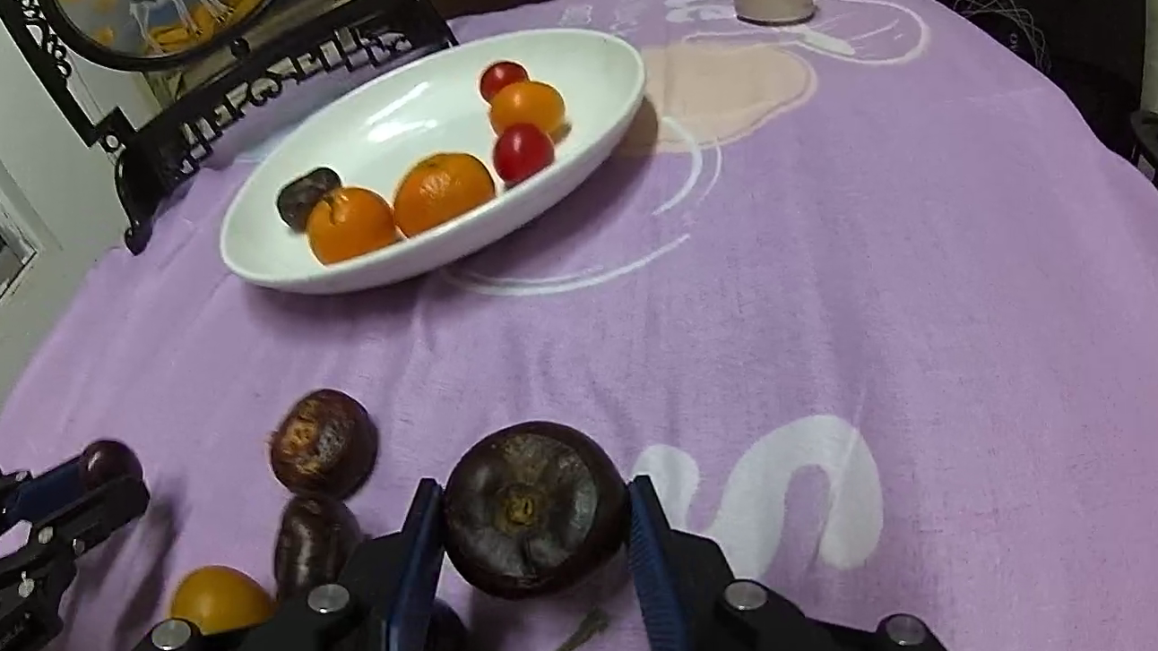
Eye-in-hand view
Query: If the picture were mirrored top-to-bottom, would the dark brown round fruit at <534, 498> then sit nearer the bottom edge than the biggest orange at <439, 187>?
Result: no
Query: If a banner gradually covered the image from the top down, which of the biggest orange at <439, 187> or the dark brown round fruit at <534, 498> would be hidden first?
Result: the biggest orange
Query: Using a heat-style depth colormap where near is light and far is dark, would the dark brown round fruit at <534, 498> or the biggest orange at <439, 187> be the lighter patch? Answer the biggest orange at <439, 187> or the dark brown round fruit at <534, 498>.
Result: the dark brown round fruit
